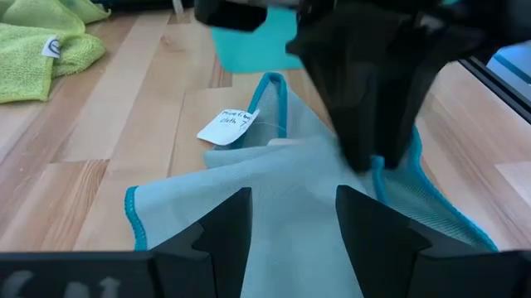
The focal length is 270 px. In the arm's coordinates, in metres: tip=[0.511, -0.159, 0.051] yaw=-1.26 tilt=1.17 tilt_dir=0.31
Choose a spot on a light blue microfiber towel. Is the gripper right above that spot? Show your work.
Light blue microfiber towel: pixel (299, 267)
Going straight down, the gripper lands at: (288, 246)
Gap right in the picture ≈ 0.005 m
Gap up in the picture ≈ -0.011 m
Picture right, in the arm's axes = (cos(yaw), sin(yaw)) = (cos(-1.26), sin(-1.26)) = (0.306, -0.952)
Picture up, in the arm's axes = (-sin(yaw), cos(yaw)) = (0.952, 0.306)
Move = gap right × picture right + gap up × picture up = 0.005 × (0.306, -0.952) + (-0.011) × (0.952, 0.306) = (-0.009, -0.008) m
New position = tip + move = (0.511, -0.159) + (-0.009, -0.008) = (0.502, -0.167) m
Length of the move = √((-0.009)² + (-0.008)²) = 0.012 m
Lined up (within 0.02 m)? 0.012 < 0.02, so yes
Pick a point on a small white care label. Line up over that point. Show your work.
Small white care label: pixel (226, 128)
Going straight down, the gripper lands at: (288, 246)
Gap right in the picture ≈ -0.042 m
Gap up in the picture ≈ 0.091 m
Picture right, in the arm's axes = (cos(yaw), sin(yaw)) = (cos(-1.26), sin(-1.26)) = (0.306, -0.952)
Picture up, in the arm's axes = (-sin(yaw), cos(yaw)) = (0.952, 0.306)
Move = gap right × picture right + gap up × picture up = -0.042 × (0.306, -0.952) + 0.091 × (0.952, 0.306) = (0.074, 0.068) m
New position = tip + move = (0.511, -0.159) + (0.074, 0.068) = (0.585, -0.091) m
Length of the move = √(0.074² + 0.068²) = 0.100 m
Lined up before moving (within 0.02 m)? 0.100 ≥ 0.02, so no
